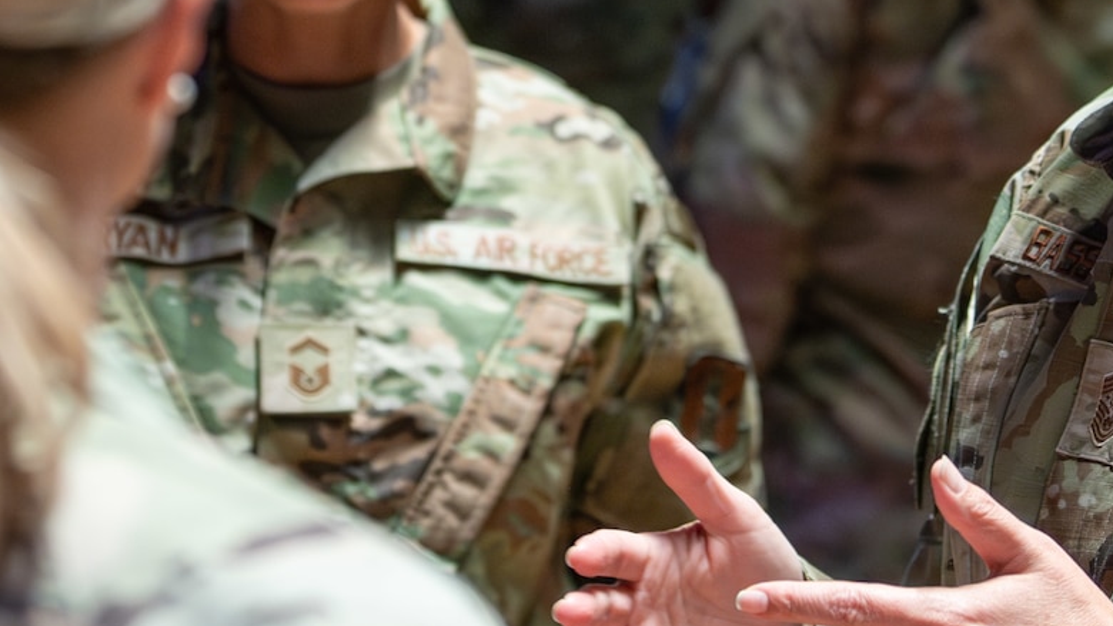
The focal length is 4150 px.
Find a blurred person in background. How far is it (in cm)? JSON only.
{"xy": [882, 166], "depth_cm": 315.9}
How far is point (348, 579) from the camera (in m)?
1.371
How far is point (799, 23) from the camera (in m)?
3.140
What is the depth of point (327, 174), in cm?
235.2
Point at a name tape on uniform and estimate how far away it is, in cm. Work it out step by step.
Pixel: (514, 251)
Endpoints: (397, 240), (622, 263)
Apparent size = sqrt((622 - 397)^2 + (263 - 240)^2) = 226 px
True size ≈ 12.9 cm
Distance = focal length * true size / apparent size = 4150 * 12.9 / 226 = 236.9 cm
